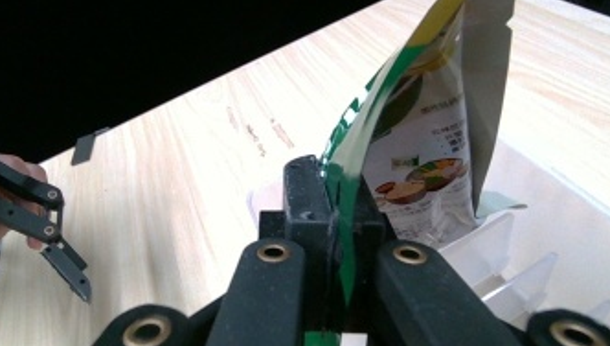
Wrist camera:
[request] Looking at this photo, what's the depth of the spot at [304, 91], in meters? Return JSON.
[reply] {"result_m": 0.414}
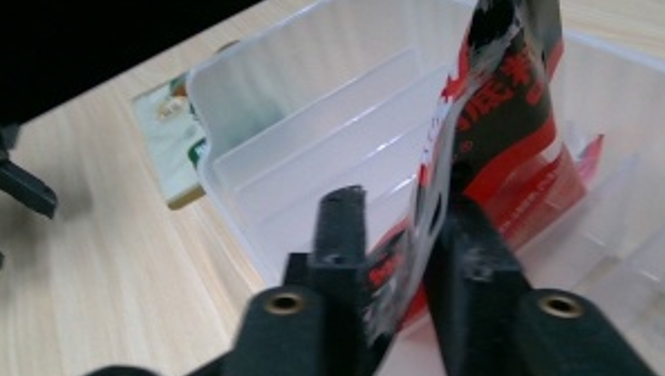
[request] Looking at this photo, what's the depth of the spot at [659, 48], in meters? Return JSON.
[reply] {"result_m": 0.305}
